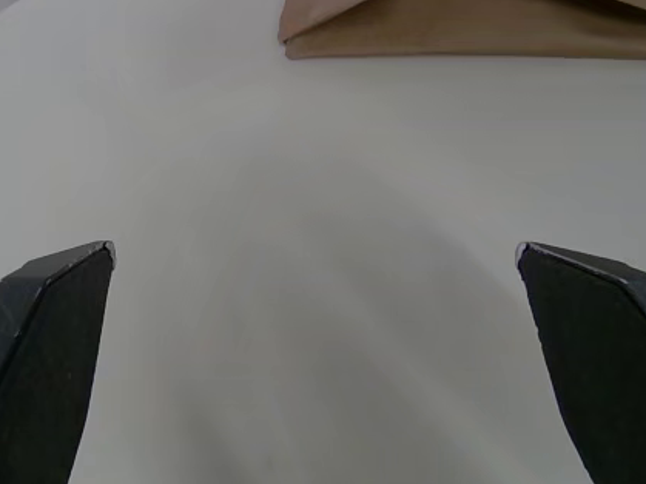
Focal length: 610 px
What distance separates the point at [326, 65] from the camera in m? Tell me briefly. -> Estimated at 0.229 metres.
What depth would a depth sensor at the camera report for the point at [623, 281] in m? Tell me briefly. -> It's about 0.080 metres away.
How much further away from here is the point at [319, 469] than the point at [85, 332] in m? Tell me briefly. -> Something like 0.066 metres.
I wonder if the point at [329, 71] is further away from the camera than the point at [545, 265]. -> Yes.
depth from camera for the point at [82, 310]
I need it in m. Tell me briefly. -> It's roughly 0.084 metres from the lens.
